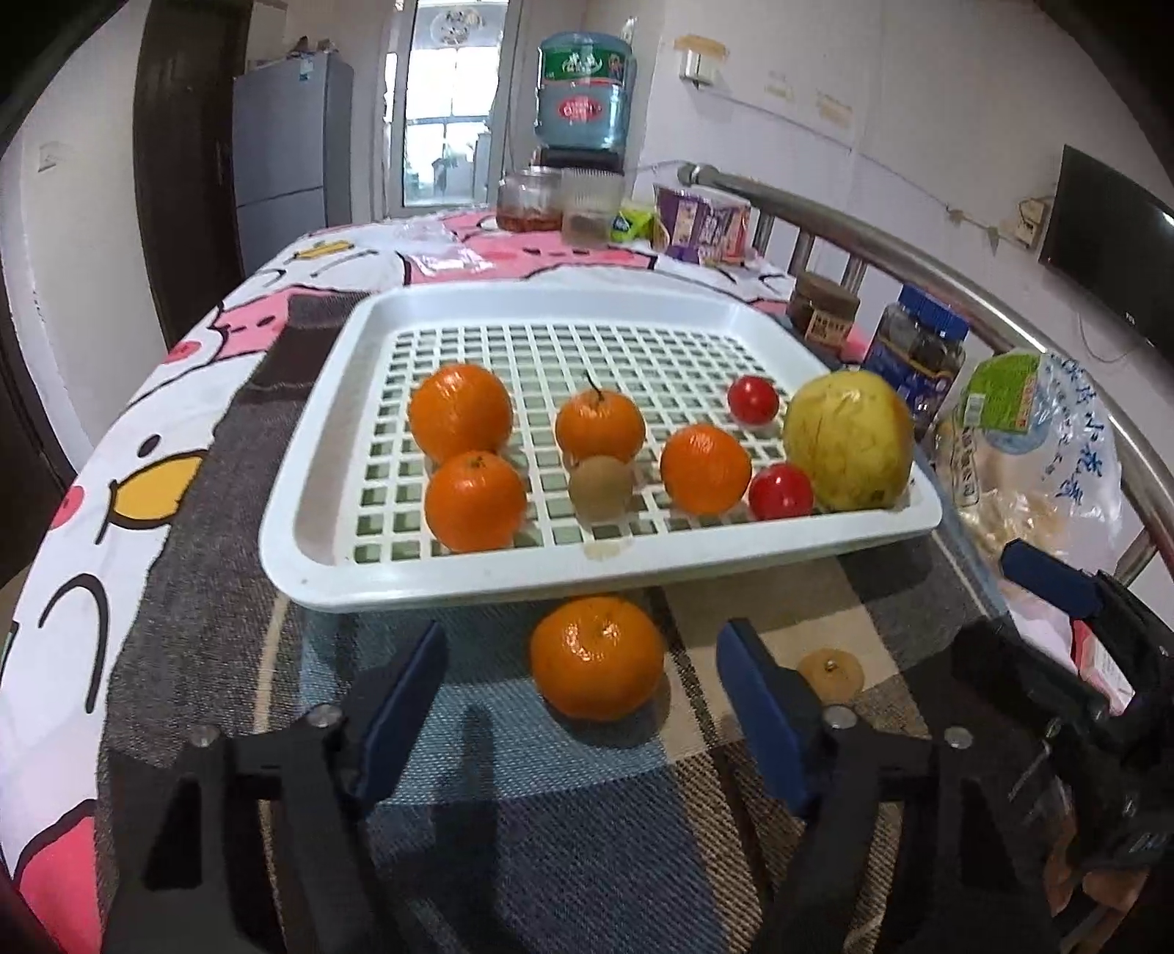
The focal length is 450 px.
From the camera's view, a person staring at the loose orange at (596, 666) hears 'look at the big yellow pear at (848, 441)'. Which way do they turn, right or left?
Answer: right
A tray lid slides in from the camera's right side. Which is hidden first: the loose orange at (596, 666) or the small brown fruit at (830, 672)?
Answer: the small brown fruit
